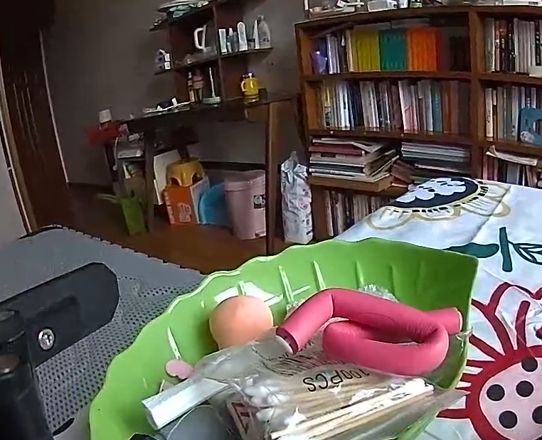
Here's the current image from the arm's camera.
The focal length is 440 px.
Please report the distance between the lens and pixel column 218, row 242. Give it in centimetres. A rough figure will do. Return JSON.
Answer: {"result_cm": 236}
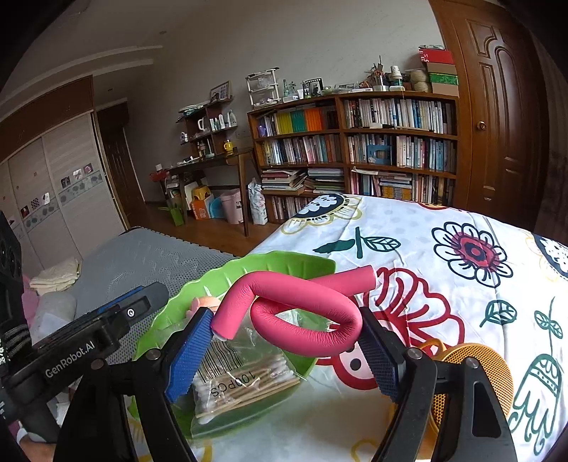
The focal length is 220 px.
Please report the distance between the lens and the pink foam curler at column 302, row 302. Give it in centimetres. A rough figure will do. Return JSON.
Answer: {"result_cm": 10}
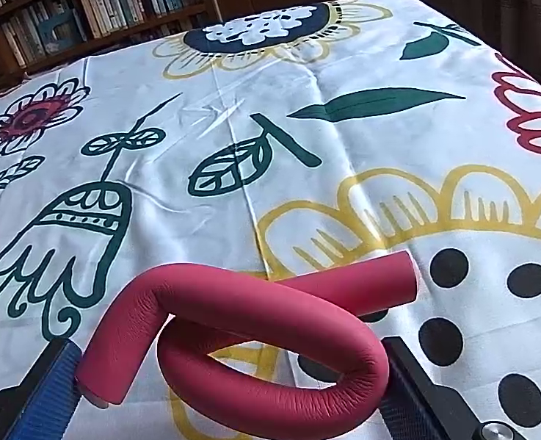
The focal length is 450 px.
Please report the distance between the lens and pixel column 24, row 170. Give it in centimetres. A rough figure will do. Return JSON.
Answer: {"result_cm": 31}
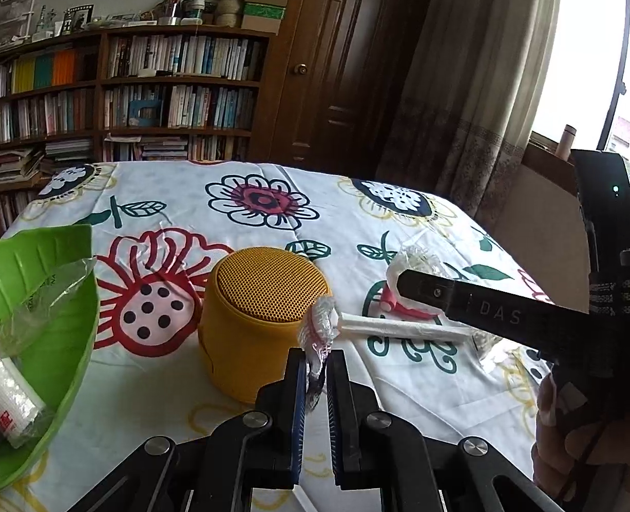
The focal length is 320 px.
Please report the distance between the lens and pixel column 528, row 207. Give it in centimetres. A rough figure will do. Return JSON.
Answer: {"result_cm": 116}
